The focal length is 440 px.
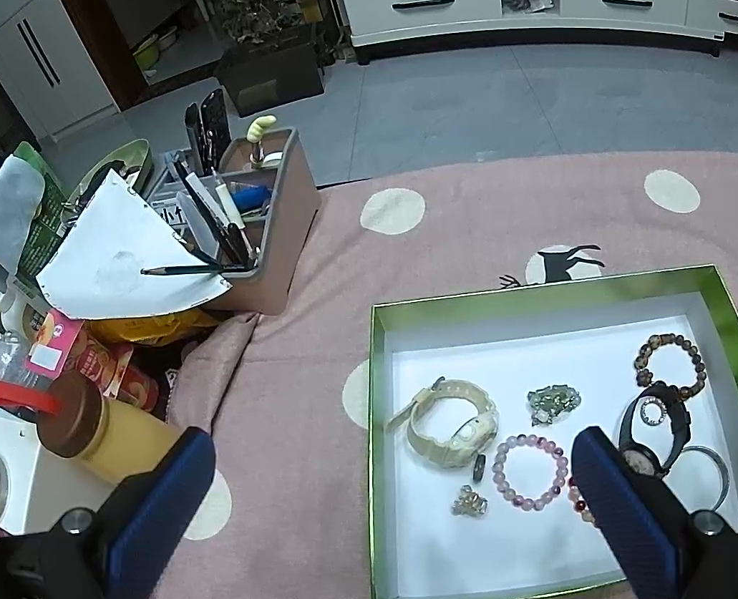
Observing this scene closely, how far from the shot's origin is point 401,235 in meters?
0.447

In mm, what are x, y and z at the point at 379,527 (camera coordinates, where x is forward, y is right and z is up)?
(237, 5, -136)

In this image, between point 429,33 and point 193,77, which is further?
point 193,77

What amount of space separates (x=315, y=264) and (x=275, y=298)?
63 mm

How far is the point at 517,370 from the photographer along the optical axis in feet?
1.097

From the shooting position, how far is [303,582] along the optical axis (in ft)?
0.906

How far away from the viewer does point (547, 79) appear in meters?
1.340

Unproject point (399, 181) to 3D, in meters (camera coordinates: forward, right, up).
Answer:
(0.491, 0.034, 0.135)

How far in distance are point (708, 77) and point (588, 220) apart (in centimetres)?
165.5

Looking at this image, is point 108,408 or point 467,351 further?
point 467,351

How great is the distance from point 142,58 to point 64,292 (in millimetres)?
2836

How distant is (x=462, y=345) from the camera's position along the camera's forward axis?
356 millimetres

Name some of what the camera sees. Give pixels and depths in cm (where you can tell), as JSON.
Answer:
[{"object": "yellow bottle", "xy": [106, 430], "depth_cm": 25.9}, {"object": "small charm", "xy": [469, 502], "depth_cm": 28.0}, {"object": "brown bead bracelet", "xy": [669, 357]}, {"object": "green-rimmed box", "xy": [378, 423], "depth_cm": 28.2}, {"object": "black watch", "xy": [653, 434], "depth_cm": 27.5}, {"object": "cream watch", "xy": [453, 423]}]

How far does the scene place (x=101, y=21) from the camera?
1.747 m

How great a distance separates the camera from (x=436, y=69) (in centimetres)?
150.4

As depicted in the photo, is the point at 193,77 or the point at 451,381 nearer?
the point at 451,381

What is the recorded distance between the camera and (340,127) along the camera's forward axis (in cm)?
139.1

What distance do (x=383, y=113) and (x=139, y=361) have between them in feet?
4.005
